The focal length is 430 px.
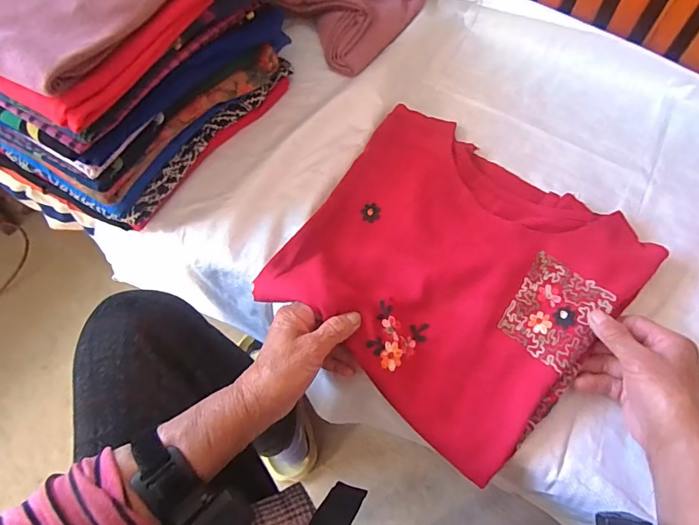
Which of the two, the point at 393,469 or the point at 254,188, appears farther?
the point at 393,469

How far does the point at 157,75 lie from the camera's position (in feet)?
1.350

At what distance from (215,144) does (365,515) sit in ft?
2.068

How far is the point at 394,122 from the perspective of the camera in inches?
20.62

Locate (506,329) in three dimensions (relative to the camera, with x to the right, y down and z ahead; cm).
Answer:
(15.3, 6.5, 41.8)

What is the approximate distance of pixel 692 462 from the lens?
0.993 feet

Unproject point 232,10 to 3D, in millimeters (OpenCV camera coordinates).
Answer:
(-124, -265, 454)

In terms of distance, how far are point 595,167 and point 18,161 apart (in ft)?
2.217

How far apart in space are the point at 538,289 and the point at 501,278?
38 millimetres

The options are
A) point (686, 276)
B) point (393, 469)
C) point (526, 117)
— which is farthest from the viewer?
point (393, 469)

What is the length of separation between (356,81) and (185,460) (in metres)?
0.455

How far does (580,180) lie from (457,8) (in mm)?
299

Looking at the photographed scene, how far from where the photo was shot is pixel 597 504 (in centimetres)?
36.4

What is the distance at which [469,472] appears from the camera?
0.376 m

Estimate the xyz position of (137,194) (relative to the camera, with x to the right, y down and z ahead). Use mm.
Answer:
(-231, -74, 468)

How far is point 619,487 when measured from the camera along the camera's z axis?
14.47 inches

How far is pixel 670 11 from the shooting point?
0.480 metres

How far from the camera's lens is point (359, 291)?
0.416m

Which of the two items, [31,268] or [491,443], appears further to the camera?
[31,268]

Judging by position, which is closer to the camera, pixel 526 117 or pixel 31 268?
pixel 526 117

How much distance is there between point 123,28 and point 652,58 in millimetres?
583

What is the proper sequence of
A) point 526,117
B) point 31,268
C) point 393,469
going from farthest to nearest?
point 31,268, point 393,469, point 526,117

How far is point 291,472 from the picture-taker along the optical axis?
0.715 metres
